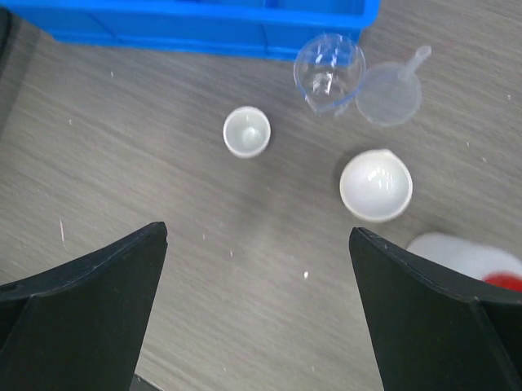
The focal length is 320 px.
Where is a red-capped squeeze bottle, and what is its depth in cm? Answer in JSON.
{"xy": [477, 264], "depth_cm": 20.9}
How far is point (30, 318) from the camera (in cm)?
6.4
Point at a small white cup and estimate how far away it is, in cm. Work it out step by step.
Position in the image: (246, 131)
Endpoints: (247, 106), (247, 158)
Size in pixels = 158 - 106 = 52 px
True size ≈ 4.8 cm
Depth = focal length × true size / size in pixels = 320 × 4.8 / 52 = 29.5 cm
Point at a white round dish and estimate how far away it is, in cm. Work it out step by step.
Position in the image: (375, 184)
Endpoints: (339, 186), (412, 186)
Size in pixels = 412 - 339 = 73 px
True size ≈ 6.6 cm
Depth = focal length × true size / size in pixels = 320 × 6.6 / 73 = 28.9 cm
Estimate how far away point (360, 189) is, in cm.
30.9
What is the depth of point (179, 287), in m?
0.345
